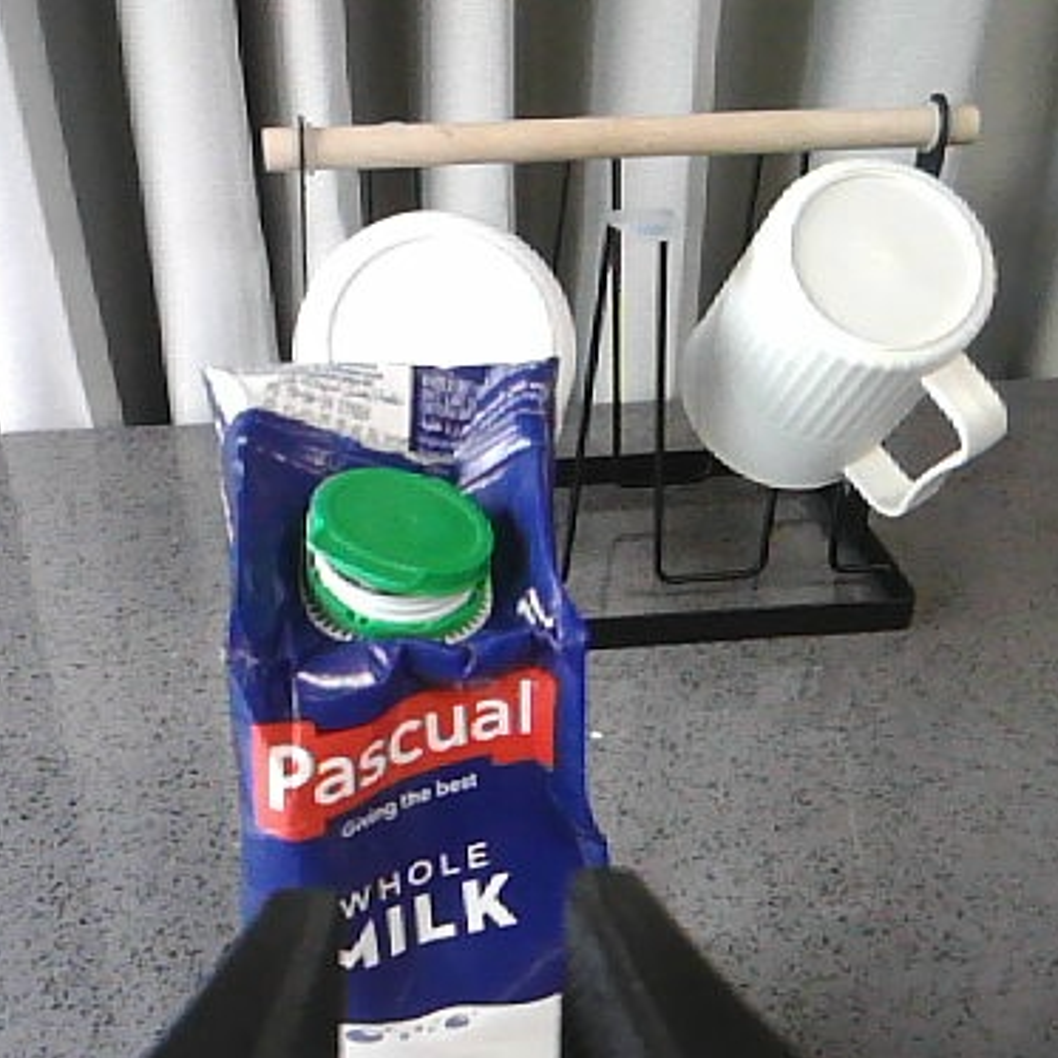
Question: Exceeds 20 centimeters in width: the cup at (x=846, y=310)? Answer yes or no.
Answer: no

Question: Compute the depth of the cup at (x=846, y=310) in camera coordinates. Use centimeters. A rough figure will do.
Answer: around 43 centimeters

